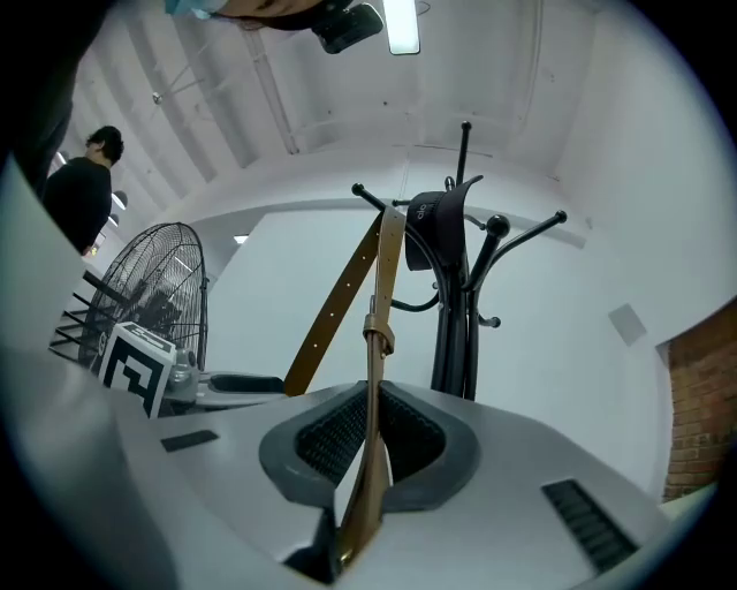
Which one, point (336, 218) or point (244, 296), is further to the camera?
point (336, 218)

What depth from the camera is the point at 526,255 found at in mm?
692

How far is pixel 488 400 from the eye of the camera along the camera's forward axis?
44.4 cm

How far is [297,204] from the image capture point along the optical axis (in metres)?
1.074

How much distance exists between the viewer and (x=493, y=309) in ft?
1.939

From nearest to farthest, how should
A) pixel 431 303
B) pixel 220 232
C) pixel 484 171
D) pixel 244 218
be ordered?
pixel 431 303 < pixel 484 171 < pixel 244 218 < pixel 220 232

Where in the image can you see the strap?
[371, 391]

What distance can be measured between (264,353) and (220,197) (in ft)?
7.351

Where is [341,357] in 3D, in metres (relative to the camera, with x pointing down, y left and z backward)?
(0.222, 0.105, -0.587)

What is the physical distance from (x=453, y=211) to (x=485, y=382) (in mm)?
549

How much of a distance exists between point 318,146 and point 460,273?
2429 mm

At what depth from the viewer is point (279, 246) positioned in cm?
92.9

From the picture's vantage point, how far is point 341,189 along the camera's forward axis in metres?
1.071

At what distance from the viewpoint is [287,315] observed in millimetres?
694

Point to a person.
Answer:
(88,184)

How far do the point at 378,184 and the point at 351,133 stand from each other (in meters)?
1.207

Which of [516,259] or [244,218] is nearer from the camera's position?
[516,259]

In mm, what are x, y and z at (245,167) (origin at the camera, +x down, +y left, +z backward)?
(-2030, 1997, -2040)

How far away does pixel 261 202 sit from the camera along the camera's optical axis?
3.921 feet
